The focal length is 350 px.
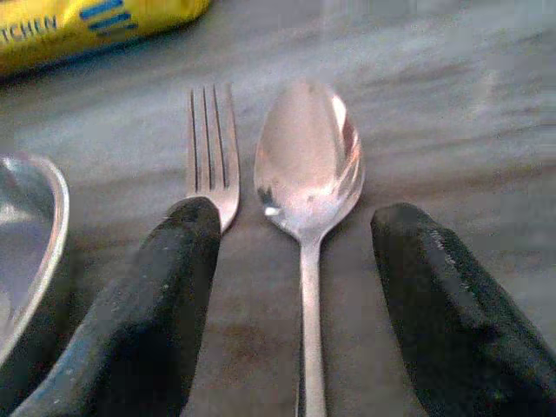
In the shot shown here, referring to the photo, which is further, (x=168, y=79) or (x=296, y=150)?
(x=168, y=79)

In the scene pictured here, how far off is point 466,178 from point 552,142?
0.095ft

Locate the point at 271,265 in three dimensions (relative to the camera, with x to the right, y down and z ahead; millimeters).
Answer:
(-2, 18, 105)

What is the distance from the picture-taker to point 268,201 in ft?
0.399

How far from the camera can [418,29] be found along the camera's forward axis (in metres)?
0.166

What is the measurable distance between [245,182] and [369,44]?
9.6cm

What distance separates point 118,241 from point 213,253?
4.6cm

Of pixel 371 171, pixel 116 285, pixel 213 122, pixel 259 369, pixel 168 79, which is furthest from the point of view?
pixel 168 79

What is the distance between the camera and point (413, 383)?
0.240 ft

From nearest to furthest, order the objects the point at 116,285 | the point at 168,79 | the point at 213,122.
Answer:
the point at 116,285 < the point at 213,122 < the point at 168,79

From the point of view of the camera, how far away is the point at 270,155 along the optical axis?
0.435 ft

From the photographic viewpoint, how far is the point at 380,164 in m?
0.115

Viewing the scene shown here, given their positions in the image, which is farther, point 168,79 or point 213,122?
point 168,79

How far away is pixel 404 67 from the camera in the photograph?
14.8 centimetres

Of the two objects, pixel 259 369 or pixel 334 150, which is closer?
pixel 259 369

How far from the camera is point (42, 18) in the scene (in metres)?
0.224

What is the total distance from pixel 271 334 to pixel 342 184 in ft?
0.180

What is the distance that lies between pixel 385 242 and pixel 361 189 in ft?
0.096

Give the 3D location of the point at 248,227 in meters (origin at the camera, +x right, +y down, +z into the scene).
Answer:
(-0.009, 0.008, 0.117)

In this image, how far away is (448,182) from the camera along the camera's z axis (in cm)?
10.4

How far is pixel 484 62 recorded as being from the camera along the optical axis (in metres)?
0.138

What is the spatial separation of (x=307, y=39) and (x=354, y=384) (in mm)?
168

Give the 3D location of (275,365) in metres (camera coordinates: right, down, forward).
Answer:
(0.000, 0.040, 0.086)
